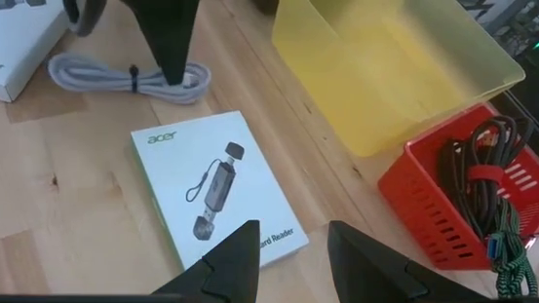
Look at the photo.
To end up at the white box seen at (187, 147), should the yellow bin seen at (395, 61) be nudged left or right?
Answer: Left
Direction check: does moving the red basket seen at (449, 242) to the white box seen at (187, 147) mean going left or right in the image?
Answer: Left
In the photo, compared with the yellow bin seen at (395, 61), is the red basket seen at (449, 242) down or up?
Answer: Down
